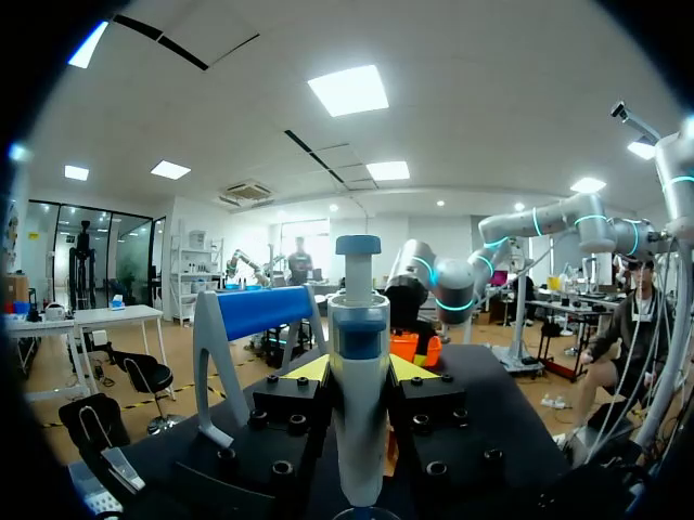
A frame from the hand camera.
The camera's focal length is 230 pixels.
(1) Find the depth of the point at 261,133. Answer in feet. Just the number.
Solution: 7.1
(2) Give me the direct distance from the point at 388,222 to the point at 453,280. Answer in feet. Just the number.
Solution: 17.2
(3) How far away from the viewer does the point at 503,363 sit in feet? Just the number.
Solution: 6.5
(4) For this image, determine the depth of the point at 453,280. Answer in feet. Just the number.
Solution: 1.6
